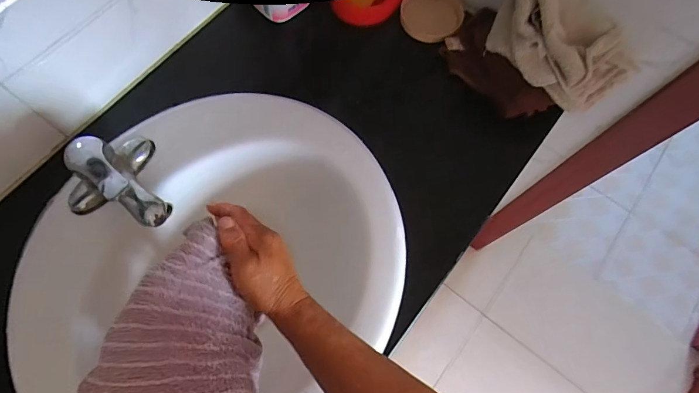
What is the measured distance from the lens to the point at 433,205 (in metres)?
0.546

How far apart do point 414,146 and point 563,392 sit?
1.051 metres

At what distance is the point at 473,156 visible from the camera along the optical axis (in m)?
0.567

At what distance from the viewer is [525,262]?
154.7cm

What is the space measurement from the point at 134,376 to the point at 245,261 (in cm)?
12.0

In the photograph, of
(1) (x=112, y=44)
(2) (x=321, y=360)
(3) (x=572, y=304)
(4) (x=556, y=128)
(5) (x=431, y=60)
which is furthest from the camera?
(3) (x=572, y=304)

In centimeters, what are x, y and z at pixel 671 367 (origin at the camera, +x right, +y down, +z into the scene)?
(103.0, 54.8, 128.8)

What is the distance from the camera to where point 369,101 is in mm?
604

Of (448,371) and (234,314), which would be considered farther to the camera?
(448,371)

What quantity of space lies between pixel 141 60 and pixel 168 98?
62mm

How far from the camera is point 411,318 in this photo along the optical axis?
1.602ft

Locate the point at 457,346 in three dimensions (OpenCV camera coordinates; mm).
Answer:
(336, 470, 1244)

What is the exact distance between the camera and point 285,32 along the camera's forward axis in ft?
2.175

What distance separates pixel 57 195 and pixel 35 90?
0.433 ft

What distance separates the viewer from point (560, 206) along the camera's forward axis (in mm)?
1475

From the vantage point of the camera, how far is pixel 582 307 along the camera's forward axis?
1477 millimetres

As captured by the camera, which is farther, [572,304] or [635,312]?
[572,304]

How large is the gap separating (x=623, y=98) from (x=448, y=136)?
0.296m

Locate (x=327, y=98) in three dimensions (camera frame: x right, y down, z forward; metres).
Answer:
(-0.034, -0.152, 0.613)

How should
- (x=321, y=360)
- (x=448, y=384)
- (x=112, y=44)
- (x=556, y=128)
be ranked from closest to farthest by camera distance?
(x=321, y=360), (x=112, y=44), (x=556, y=128), (x=448, y=384)

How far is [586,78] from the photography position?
0.520 m

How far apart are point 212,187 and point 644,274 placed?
4.685 feet

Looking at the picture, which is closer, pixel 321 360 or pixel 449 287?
pixel 321 360
